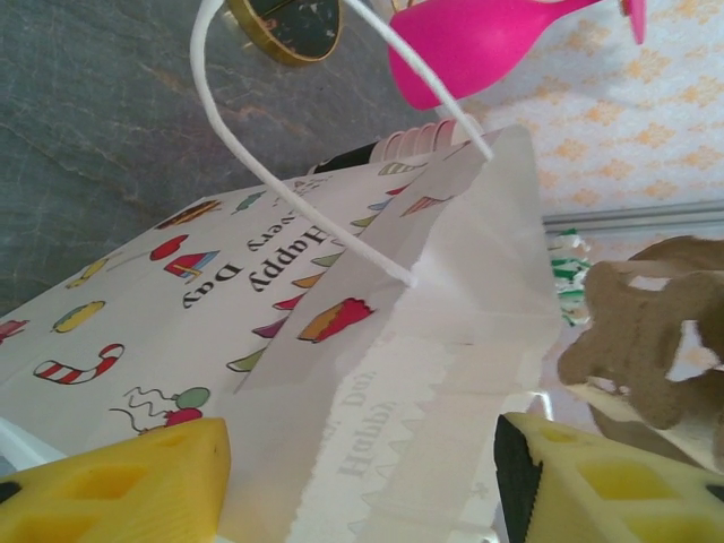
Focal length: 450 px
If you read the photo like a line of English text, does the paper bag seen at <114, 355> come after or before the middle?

before

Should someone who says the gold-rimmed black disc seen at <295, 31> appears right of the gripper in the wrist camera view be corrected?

yes

